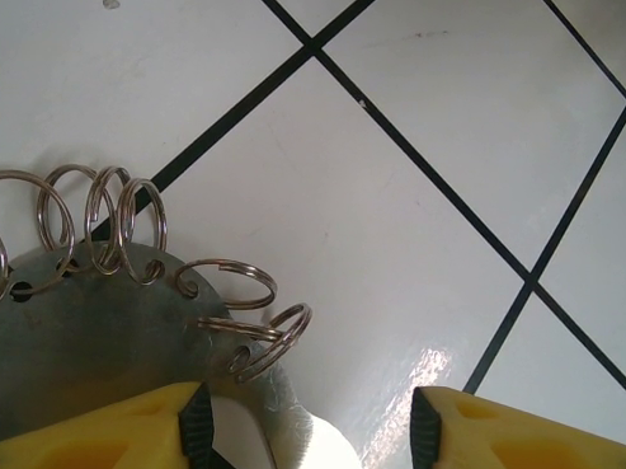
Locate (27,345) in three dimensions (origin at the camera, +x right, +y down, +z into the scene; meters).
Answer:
(-0.058, 0.022, 0.100)

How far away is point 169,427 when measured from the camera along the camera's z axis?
0.073m

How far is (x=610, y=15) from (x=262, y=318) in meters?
0.196

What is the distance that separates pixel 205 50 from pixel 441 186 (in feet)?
0.260

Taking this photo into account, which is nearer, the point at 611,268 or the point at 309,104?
the point at 309,104

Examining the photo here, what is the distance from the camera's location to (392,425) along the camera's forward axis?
13.2 centimetres

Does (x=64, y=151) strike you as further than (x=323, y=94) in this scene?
No

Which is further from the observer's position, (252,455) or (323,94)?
(323,94)

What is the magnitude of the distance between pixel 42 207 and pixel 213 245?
39 millimetres

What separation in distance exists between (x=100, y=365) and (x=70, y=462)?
1.43 inches

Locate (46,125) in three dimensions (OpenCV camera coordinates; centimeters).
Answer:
(-6.1, -2.5, 11.2)

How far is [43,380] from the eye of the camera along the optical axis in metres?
0.100

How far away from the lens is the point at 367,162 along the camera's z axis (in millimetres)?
145

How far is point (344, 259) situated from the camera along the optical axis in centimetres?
13.6

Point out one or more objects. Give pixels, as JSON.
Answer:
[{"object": "flat grey keyring", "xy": [52, 345]}]

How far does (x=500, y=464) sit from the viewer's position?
6.6 cm

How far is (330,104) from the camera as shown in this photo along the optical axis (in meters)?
0.144

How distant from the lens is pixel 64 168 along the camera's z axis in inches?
4.36
